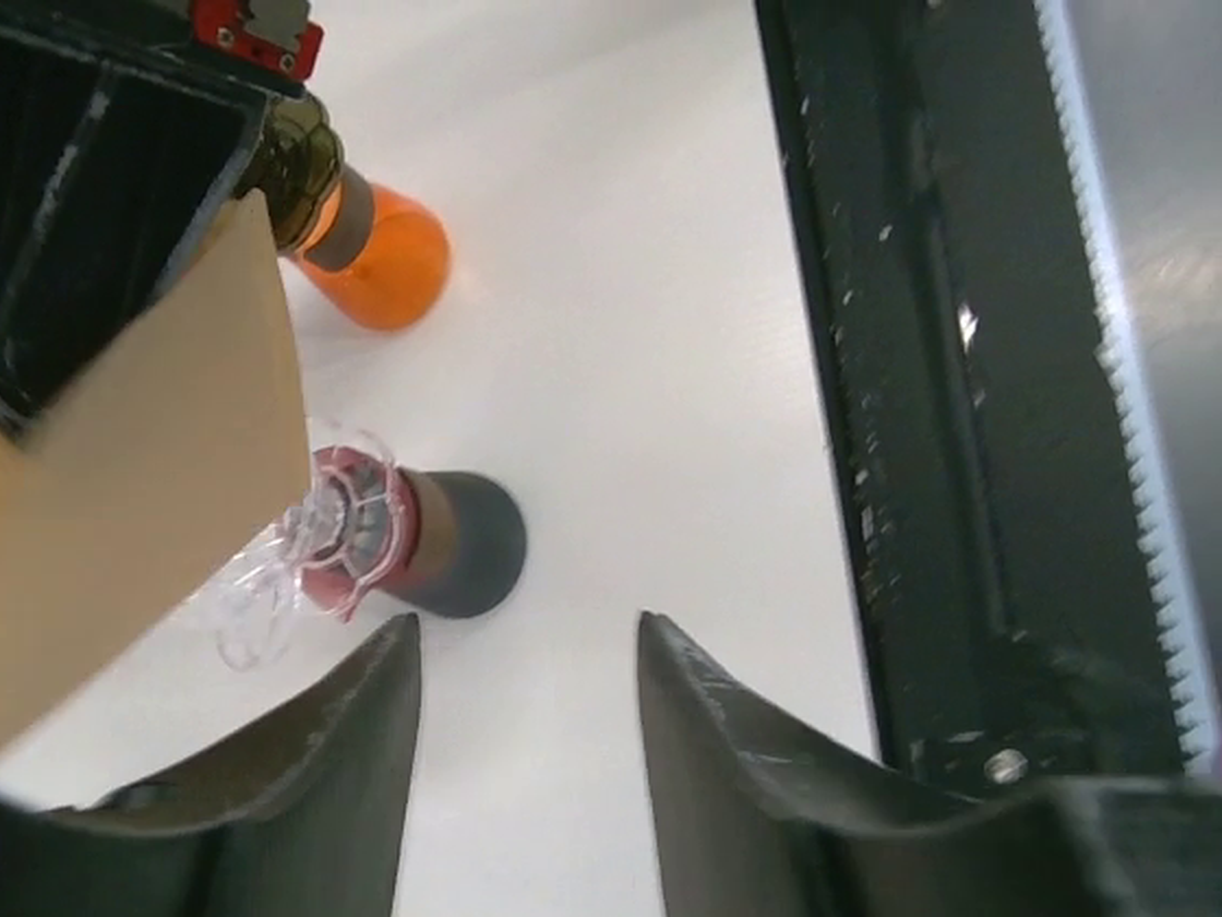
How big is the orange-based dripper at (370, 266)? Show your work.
True size ~ 8.2 cm
Edges: (344, 312), (410, 199)
Apparent size = sqrt((410 - 344)**2 + (312 - 199)**2) = 131 px
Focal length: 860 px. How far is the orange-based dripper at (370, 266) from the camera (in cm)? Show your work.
Depth = focal length * true size / apparent size = 860 * 8.2 / 131 = 53.8 cm
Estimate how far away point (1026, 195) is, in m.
0.417
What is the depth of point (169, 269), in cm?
14.5
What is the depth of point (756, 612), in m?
0.451
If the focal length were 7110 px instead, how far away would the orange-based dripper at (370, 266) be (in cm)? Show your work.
Depth = focal length * true size / apparent size = 7110 * 8.2 / 131 = 445.1 cm
